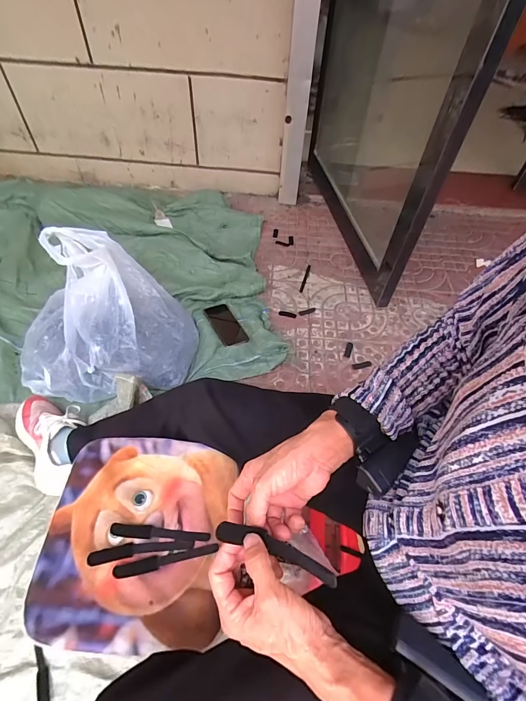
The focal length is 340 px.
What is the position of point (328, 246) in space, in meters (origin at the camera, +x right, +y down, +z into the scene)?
(0.260, -0.415, 1.365)

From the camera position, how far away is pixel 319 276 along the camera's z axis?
123.0 cm

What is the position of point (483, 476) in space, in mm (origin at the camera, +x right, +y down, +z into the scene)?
(142, 81, 220)

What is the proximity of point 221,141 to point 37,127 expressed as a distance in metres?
0.671

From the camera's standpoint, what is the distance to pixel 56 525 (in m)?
0.475

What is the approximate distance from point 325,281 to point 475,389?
40.16 inches

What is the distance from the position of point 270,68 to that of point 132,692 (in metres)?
1.622

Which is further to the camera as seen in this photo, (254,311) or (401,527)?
(254,311)

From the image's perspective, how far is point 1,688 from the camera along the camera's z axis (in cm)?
55.8

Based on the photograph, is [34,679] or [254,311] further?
[254,311]

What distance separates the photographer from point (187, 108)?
1218 mm

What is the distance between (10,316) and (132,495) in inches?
30.31

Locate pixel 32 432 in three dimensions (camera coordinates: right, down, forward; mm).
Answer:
(-487, 172, 721)

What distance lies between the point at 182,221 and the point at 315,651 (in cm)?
128.0

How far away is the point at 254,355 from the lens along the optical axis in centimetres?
93.5

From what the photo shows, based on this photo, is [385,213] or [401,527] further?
[385,213]

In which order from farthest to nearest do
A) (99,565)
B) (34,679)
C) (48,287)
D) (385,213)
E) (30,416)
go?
(385,213) → (48,287) → (30,416) → (34,679) → (99,565)

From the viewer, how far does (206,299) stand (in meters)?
1.050

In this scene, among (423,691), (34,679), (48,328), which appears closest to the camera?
(423,691)

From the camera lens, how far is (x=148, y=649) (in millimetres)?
402

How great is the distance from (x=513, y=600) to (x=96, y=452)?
528 mm

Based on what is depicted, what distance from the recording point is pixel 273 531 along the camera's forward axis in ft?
1.108

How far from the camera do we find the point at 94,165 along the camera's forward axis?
137.6 cm
